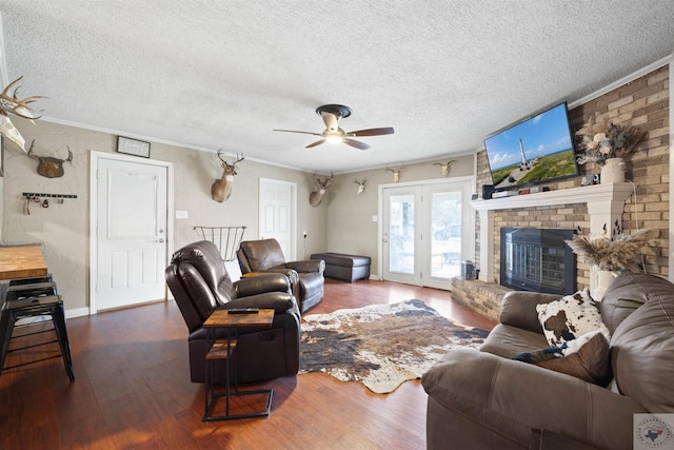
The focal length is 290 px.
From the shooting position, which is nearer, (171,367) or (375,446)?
(375,446)

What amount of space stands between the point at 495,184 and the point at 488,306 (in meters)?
1.58

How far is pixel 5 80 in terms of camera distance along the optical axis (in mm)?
2350

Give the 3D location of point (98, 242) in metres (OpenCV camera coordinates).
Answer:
(-3.07, 0.23, 3.74)

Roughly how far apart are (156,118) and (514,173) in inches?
168

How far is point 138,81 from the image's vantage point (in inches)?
97.9

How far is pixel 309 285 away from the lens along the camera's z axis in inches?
149

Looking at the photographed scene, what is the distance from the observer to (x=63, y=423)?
1.72 meters

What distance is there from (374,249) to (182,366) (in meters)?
4.27

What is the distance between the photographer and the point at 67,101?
2914mm

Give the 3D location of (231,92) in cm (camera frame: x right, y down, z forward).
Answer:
(-97, -122, 266)

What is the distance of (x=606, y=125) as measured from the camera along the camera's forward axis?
241 centimetres

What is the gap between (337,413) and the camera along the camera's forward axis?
71.4 inches

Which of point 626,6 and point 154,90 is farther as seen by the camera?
point 154,90

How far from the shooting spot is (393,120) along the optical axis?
336 centimetres

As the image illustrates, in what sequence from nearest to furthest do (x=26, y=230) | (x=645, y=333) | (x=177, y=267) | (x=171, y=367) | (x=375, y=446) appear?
(x=645, y=333) < (x=375, y=446) < (x=177, y=267) < (x=171, y=367) < (x=26, y=230)

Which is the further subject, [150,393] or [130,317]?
[130,317]

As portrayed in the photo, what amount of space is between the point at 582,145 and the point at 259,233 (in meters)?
4.80

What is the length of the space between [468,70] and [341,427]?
2.64 meters

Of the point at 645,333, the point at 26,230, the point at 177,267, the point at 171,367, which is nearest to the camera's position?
the point at 645,333

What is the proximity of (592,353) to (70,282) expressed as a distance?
192 inches

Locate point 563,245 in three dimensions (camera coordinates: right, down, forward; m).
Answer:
(2.35, 0.21, 3.01)

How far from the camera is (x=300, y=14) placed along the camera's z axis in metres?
1.67
